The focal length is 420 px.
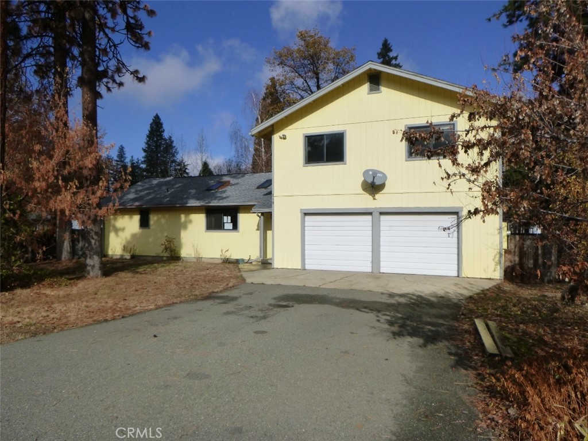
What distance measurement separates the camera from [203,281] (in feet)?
41.2

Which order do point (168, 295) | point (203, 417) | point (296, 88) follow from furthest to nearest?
1. point (296, 88)
2. point (168, 295)
3. point (203, 417)

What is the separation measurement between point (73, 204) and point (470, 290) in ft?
35.7

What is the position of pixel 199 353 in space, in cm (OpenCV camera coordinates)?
(-126, 178, 563)

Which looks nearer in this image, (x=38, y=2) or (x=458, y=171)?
(x=458, y=171)

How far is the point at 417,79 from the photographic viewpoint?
13508 mm

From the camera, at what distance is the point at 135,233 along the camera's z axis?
21.0 m

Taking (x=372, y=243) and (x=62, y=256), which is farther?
(x=62, y=256)

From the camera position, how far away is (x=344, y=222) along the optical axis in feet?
48.5

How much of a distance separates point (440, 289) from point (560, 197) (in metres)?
7.69

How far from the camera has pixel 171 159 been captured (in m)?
64.6

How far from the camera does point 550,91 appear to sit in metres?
3.75

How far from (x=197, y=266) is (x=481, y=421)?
46.1 ft

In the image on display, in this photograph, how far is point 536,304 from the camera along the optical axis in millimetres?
9055

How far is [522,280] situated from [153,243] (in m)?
15.8

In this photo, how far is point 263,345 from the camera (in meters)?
6.00

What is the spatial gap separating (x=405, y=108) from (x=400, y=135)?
987mm

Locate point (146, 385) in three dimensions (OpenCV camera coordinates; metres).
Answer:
(-1.58, 1.77, 4.51)

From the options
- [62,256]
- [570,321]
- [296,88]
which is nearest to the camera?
[570,321]

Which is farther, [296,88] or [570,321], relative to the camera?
[296,88]

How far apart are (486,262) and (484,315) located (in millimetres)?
5323

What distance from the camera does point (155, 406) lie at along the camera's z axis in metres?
4.00

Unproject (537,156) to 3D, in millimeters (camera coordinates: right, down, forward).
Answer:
(2085, -548, 3600)
